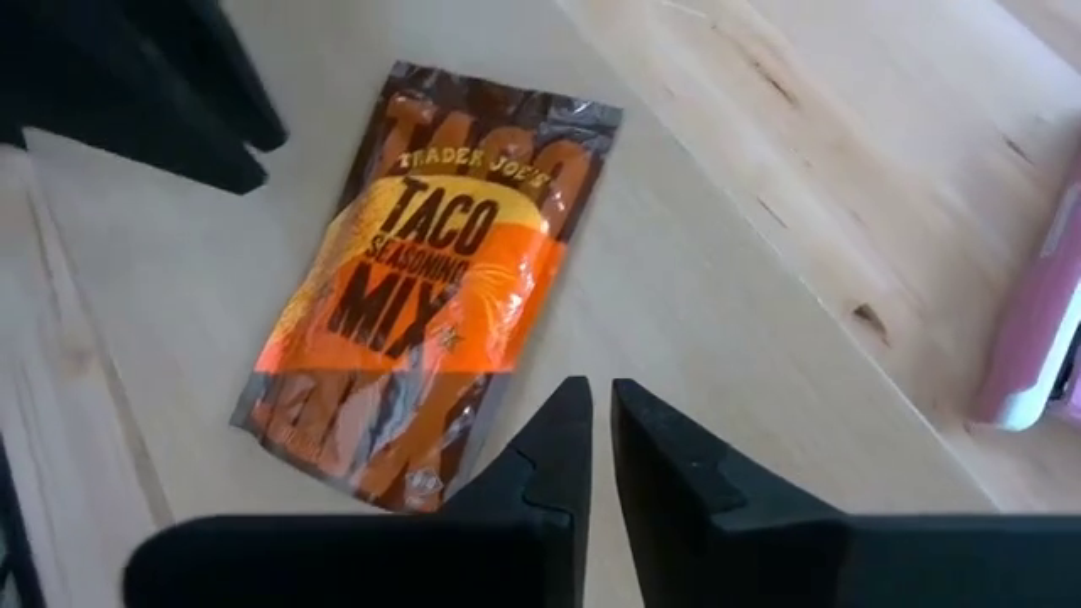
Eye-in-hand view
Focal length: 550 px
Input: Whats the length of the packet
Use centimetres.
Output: ~12.5 centimetres
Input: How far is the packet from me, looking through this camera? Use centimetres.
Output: ~14.6 centimetres
